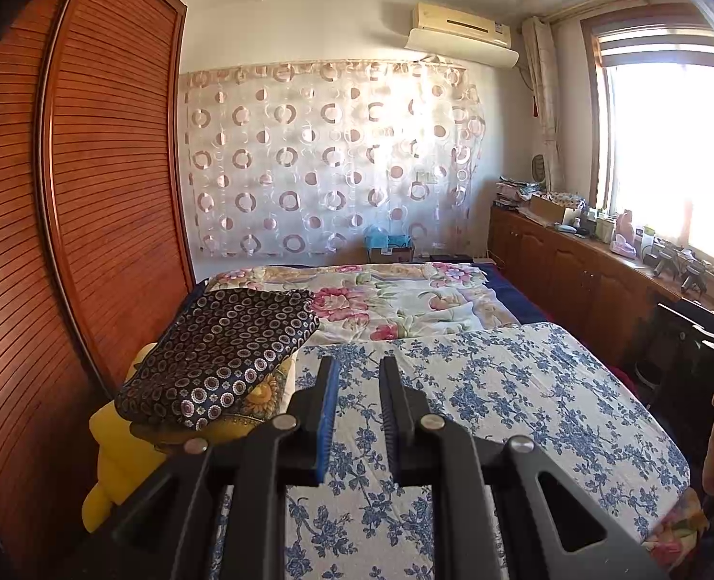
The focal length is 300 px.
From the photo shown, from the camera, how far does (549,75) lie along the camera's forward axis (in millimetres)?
1355

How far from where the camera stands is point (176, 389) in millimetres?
255

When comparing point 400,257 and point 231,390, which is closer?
point 231,390

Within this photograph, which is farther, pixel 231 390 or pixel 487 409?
pixel 487 409

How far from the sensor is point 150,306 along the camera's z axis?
0.837m

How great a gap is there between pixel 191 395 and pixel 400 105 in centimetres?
211.4

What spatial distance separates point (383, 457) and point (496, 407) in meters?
0.172

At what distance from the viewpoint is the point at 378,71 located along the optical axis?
5.382 feet

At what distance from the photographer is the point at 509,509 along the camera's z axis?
1.93 inches

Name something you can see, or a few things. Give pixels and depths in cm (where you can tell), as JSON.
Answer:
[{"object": "yellow sunflower-print cloth", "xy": [262, 398], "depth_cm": 29.4}, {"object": "blue-flowered sheet", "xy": [506, 393], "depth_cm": 37.0}, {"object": "pink-flowered quilt", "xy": [401, 297], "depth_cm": 124.4}, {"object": "yellow plush toy", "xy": [109, 455]}, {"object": "wooden louvred wardrobe", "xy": [99, 202]}]

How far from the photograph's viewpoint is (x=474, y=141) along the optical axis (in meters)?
1.906

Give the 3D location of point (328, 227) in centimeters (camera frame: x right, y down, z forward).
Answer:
(-20.5, -45.2, 208.9)

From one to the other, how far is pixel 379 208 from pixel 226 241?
45.75 inches

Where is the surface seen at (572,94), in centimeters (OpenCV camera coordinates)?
(153.9, -140.2, 131.8)

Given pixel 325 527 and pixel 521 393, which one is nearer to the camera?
pixel 325 527

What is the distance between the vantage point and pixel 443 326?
1004mm

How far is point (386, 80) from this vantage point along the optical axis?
1.674 metres

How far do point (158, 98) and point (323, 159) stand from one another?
1.260 metres
